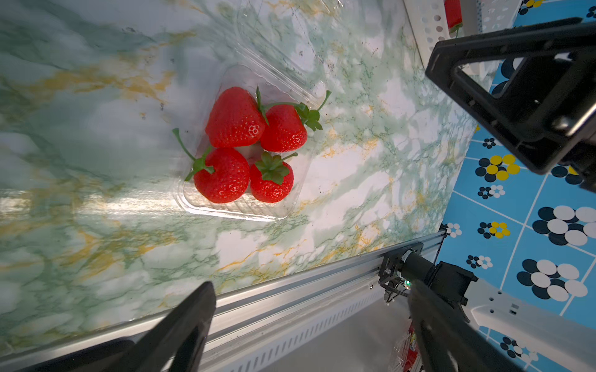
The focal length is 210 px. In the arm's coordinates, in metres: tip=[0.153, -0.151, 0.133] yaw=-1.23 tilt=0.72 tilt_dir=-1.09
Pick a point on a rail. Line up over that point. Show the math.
Rail: at (290, 289)
Where the gripper would land: (224, 205)
Error right in the picture ~ 0.072 m
Error up in the picture ~ -0.157 m
Picture right, in the arm's axes = (cos(yaw), sin(yaw)) = (cos(-1.23), sin(-1.23)) = (0.334, -0.942)
Picture up, in the arm's axes = (-sin(yaw), cos(yaw)) = (0.942, 0.334)
Move = error right * picture right + error up * picture up = 0.072 * (0.334, -0.942) + (-0.157) * (0.942, 0.334) = (-0.124, -0.120) m
Target = tip + move = (0.153, -0.151) + (-0.124, -0.120) = (0.029, -0.271) m
Length of the move = sqrt((-0.124)**2 + (-0.120)**2) = 0.173 m
Already lined up (within 0.02 m)? 0.173 >= 0.02, so no
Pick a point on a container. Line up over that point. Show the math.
Container: at (238, 211)
Where the gripper would land: (224, 205)
Error right in the picture ~ 0.018 m
Error up in the picture ~ -0.022 m
Picture right, in the arm's axes = (cos(yaw), sin(yaw)) = (cos(-1.23), sin(-1.23)) = (0.334, -0.942)
Picture up, in the arm's axes = (-sin(yaw), cos(yaw)) = (0.942, 0.334)
Move = error right * picture right + error up * picture up = 0.018 * (0.334, -0.942) + (-0.022) * (0.942, 0.334) = (-0.015, -0.024) m
Target = tip + move = (0.153, -0.151) + (-0.015, -0.024) = (0.138, -0.175) m
Length of the move = sqrt((-0.015)**2 + (-0.024)**2) = 0.028 m
Already lined up (within 0.02 m)? 0.028 >= 0.02, so no
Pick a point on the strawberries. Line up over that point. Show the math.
Strawberries: at (235, 119)
Where the gripper would land: (224, 205)
Error right in the picture ~ 0.015 m
Error up in the picture ~ 0.061 m
Picture right, in the arm's axes = (cos(yaw), sin(yaw)) = (cos(-1.23), sin(-1.23)) = (0.334, -0.942)
Picture up, in the arm's axes = (-sin(yaw), cos(yaw)) = (0.942, 0.334)
Move = error right * picture right + error up * picture up = 0.015 * (0.334, -0.942) + 0.061 * (0.942, 0.334) = (0.062, 0.006) m
Target = tip + move = (0.153, -0.151) + (0.062, 0.006) = (0.215, -0.145) m
Length of the move = sqrt(0.062**2 + 0.006**2) = 0.062 m
Already lined up (within 0.02 m)? 0.062 >= 0.02, so no
